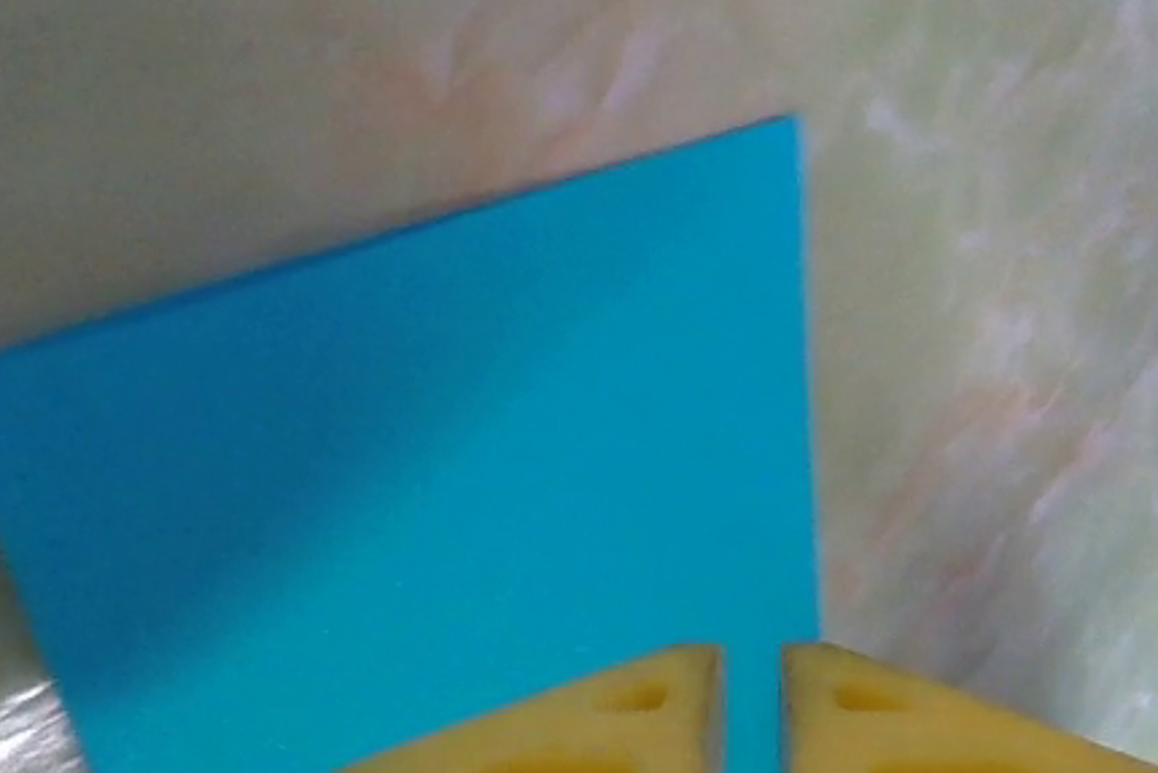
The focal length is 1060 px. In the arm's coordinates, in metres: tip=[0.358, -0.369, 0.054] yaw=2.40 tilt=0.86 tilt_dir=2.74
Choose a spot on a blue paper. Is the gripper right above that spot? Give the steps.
Blue paper: at (321, 507)
Going straight down, the gripper lands at: (501, 497)
Offset right in the image ≈ -0.021 m
Offset up in the image ≈ 0.007 m
Image right, in the arm's axes = (cos(yaw), sin(yaw)) = (cos(2.40), sin(2.40)) = (-0.737, 0.675)
Image up, in the arm's axes = (-sin(yaw), cos(yaw)) = (-0.675, -0.737)
Move = offset right × image right + offset up × image up = -0.021 × (-0.737, 0.675) + 0.007 × (-0.675, -0.737) = (0.011, -0.019) m
New position = tip + move = (0.358, -0.369) + (0.011, -0.019) = (0.369, -0.388) m
Distance to move = √(0.011² + (-0.019)²) = 0.022 m
Lined up (within 0.02 m)? 0.022 ≥ 0.02, so no
